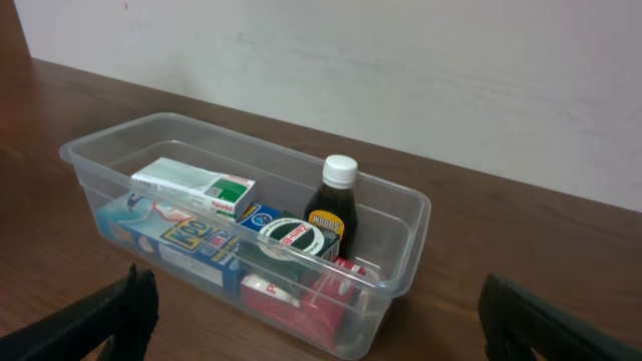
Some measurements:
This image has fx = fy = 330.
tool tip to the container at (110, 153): 12.9 in
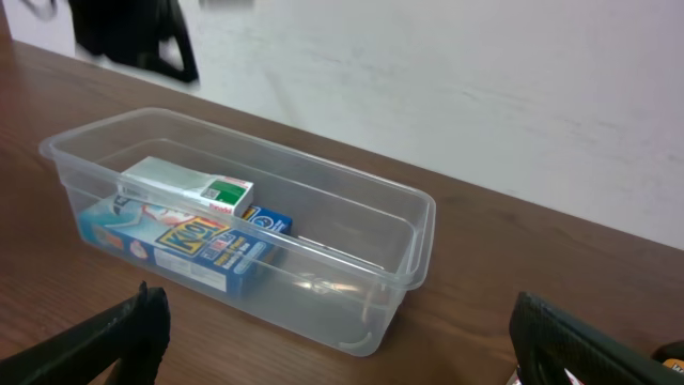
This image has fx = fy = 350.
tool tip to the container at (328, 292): 6.1 in
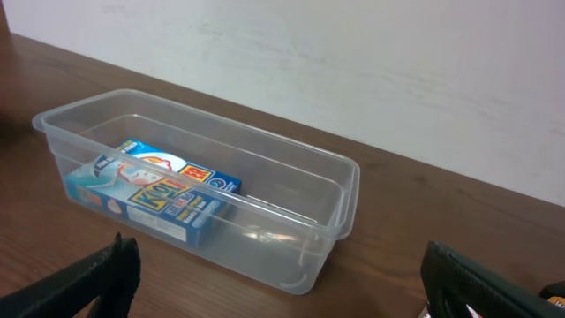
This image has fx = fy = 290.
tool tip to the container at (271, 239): 6.1 in
